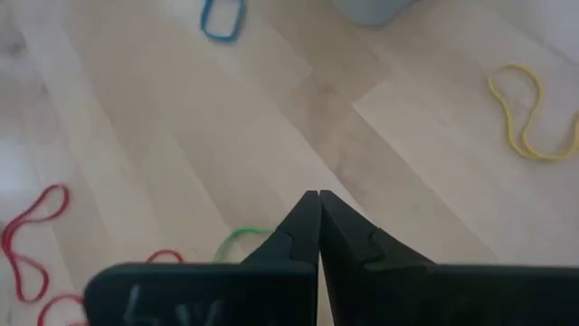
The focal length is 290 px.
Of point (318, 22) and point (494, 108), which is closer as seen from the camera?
point (494, 108)

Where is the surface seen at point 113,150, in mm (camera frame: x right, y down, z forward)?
(-171, -11, 286)

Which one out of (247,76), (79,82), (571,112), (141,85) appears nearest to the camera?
(571,112)

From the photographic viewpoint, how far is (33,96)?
33.4cm

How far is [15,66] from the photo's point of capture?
0.357 m

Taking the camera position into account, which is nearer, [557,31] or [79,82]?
[557,31]

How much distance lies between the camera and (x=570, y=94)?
0.212 m

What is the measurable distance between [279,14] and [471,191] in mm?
235

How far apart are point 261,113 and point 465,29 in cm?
18.8

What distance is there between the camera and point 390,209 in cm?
21.6

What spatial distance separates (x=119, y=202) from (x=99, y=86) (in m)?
0.139

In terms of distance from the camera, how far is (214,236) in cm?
23.8

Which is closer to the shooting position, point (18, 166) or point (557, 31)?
point (557, 31)

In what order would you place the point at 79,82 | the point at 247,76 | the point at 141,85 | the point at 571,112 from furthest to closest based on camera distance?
the point at 79,82, the point at 141,85, the point at 247,76, the point at 571,112

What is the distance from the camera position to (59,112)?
0.318 m

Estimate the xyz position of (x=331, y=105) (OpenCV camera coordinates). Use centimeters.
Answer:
(3.7, -4.8, 25.1)

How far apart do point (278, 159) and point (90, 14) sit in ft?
1.037

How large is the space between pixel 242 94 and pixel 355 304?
0.236 meters

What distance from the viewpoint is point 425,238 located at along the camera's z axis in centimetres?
20.5

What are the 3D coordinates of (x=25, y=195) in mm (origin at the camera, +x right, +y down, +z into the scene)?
(-263, 33, 292)

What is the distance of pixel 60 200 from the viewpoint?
0.281 metres

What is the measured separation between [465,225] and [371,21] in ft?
0.621

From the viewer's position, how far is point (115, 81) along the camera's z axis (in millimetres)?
315
